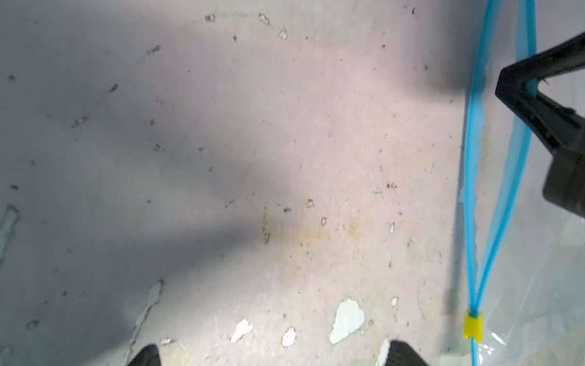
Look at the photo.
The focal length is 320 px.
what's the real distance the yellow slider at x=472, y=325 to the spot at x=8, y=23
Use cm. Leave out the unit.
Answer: 24.9
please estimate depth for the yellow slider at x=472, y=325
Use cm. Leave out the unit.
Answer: 20.2
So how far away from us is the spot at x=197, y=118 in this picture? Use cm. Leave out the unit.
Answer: 10.9
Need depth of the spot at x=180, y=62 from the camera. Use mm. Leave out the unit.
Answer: 104
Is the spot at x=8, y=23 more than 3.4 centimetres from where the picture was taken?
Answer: yes
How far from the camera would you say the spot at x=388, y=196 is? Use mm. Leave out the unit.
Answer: 162
